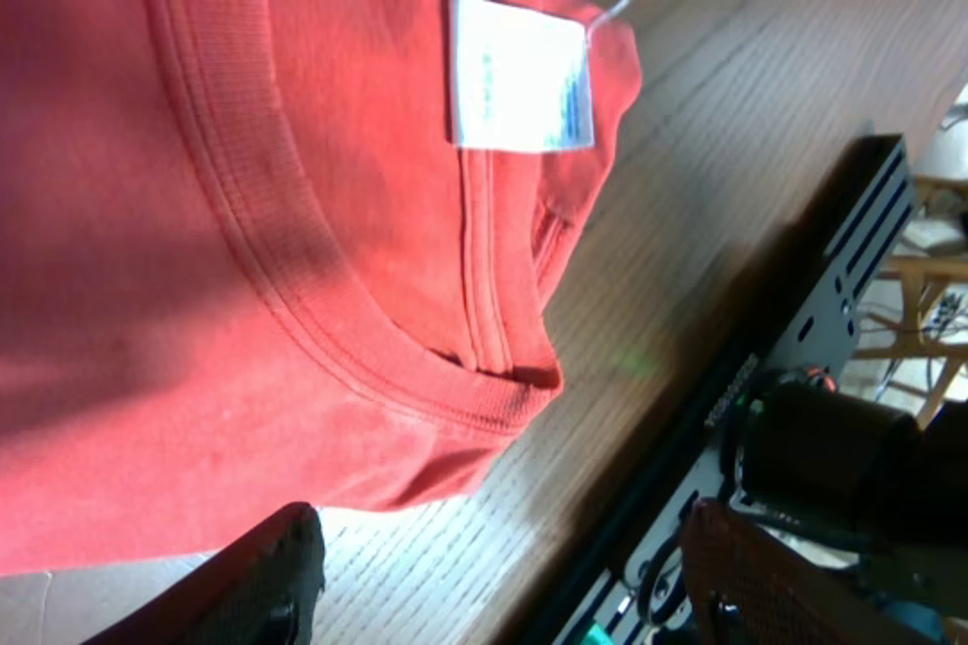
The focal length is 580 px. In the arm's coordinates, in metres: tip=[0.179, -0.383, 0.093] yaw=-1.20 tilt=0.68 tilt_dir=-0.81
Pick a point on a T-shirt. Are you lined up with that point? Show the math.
T-shirt: pixel (242, 275)
Spot straight below the gripper: (317, 391)
Error right in the picture ≈ -0.017 m
Error up in the picture ≈ 0.034 m
Picture right, in the arm's axes = (cos(yaw), sin(yaw)) = (cos(-1.20), sin(-1.20)) = (0.362, -0.932)
Picture up, in the arm's axes = (-sin(yaw), cos(yaw)) = (0.932, 0.362)
Move = error right × picture right + error up × picture up = -0.017 × (0.362, -0.932) + 0.034 × (0.932, 0.362) = (0.026, 0.028) m
Goal = tip + move = (0.179, -0.383) + (0.026, 0.028) = (0.205, -0.355) m
Distance to move = √(0.026² + 0.028²) = 0.038 m
Lined up (within 0.02 m)? 0.038 ≥ 0.02, so no
